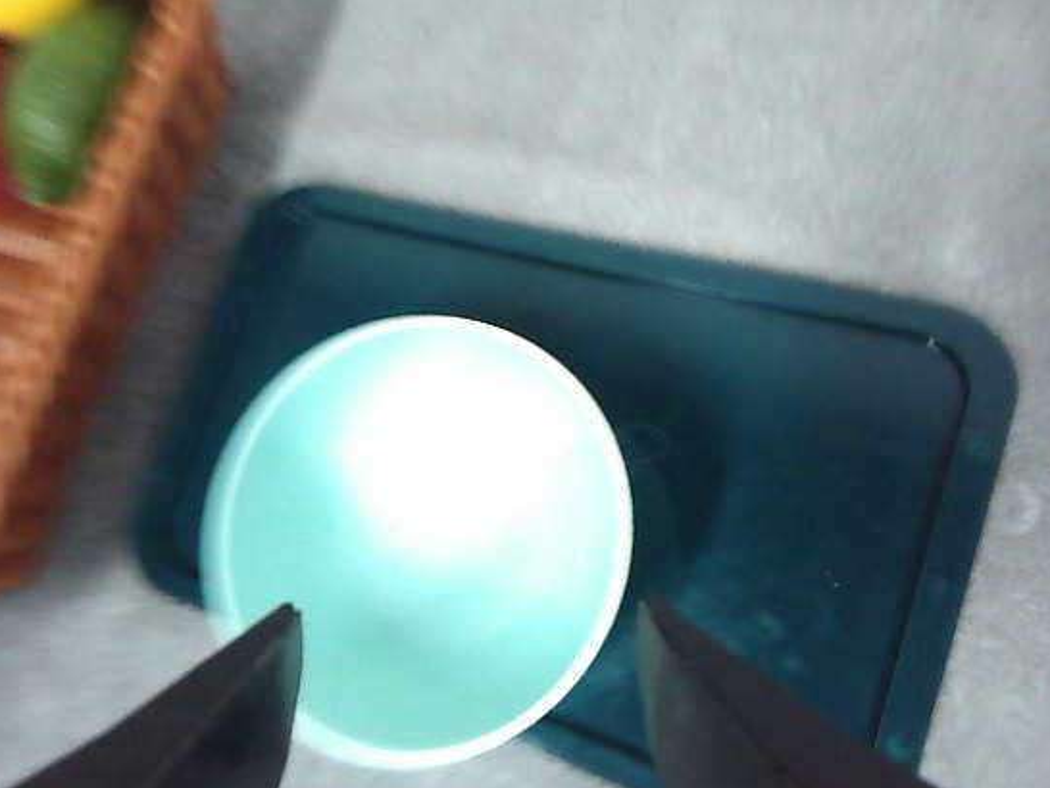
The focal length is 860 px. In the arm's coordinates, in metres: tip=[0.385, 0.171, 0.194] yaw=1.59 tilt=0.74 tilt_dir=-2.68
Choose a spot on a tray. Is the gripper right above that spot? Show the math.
Tray: at (797, 464)
Where the gripper would land: (615, 651)
Gap right in the image ≈ 0.046 m
Gap up in the image ≈ 0.057 m
Image right, in the arm's axes = (cos(yaw), sin(yaw)) = (cos(1.59), sin(1.59)) = (-0.019, 1.000)
Image up, in the arm's axes = (-sin(yaw), cos(yaw)) = (-1.000, -0.019)
Move = gap right × image right + gap up × image up = 0.046 × (-0.019, 1.000) + 0.057 × (-1.000, -0.019) = (-0.058, 0.045) m
Target = tip + move = (0.385, 0.171) + (-0.058, 0.045) = (0.327, 0.216) m
Length of the move = √((-0.058)² + 0.045²) = 0.073 m
Lined up (within 0.02 m)? 0.073 ≥ 0.02, so no
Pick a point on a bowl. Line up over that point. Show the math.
Bowl: at (418, 537)
Where the gripper would land: (615, 651)
Gap right in the image ≈ -0.076 m
Gap up in the image ≈ 0.038 m
Image right, in the arm's axes = (cos(yaw), sin(yaw)) = (cos(1.59), sin(1.59)) = (-0.019, 1.000)
Image up, in the arm's axes = (-sin(yaw), cos(yaw)) = (-1.000, -0.019)
Move = gap right × image right + gap up × image up = -0.076 × (-0.019, 1.000) + 0.038 × (-1.000, -0.019) = (-0.037, -0.077) m
Target = tip + move = (0.385, 0.171) + (-0.037, -0.077) = (0.348, 0.094) m
Length of the move = √((-0.037)² + (-0.077)²) = 0.085 m
Lined up to begin with (within 0.02 m)? 0.085 ≥ 0.02, so no
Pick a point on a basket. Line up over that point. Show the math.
Basket: at (29, 366)
Where the gripper would land: (615, 651)
Gap right in the image ≈ -0.184 m
Gap up in the image ≈ 0.089 m
Image right, in the arm's axes = (cos(yaw), sin(yaw)) = (cos(1.59), sin(1.59)) = (-0.019, 1.000)
Image up, in the arm's axes = (-sin(yaw), cos(yaw)) = (-1.000, -0.019)
Move = gap right × image right + gap up × image up = -0.184 × (-0.019, 1.000) + 0.089 × (-1.000, -0.019) = (-0.086, -0.186) m
Target = tip + move = (0.385, 0.171) + (-0.086, -0.186) = (0.299, -0.015) m
Length of the move = √((-0.086)² + (-0.186)²) = 0.205 m
Lined up to begin with (within 0.02 m)? 0.205 ≥ 0.02, so no
